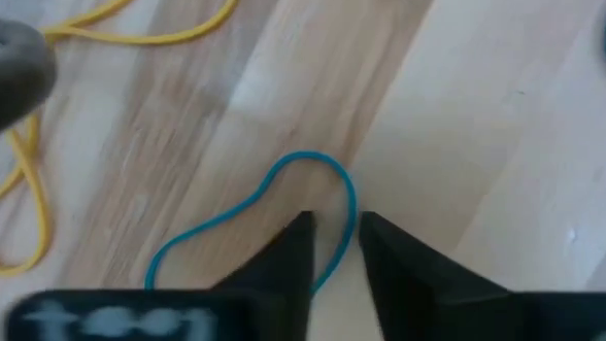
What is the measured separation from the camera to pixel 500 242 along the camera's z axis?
0.10 meters

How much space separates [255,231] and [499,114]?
0.08 metres

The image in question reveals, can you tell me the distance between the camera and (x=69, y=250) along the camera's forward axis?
0.362 ft

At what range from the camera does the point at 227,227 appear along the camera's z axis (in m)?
0.11

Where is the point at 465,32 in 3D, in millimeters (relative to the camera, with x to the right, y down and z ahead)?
(47, -40, 94)

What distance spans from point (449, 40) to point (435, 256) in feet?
0.20

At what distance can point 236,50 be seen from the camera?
0.10m

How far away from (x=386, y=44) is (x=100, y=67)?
0.09 m

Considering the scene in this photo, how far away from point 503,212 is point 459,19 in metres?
0.06

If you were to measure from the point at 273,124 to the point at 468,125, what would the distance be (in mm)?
58

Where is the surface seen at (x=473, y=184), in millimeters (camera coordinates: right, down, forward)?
(52, 4, 100)

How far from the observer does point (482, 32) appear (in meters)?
0.09

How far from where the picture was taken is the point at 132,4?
0.326 feet

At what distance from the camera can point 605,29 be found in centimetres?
9.2

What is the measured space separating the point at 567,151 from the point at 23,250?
0.17 m

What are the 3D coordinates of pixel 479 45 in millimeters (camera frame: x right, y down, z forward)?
(51, -36, 95)

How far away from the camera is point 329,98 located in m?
0.10

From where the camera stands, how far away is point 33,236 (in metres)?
0.11
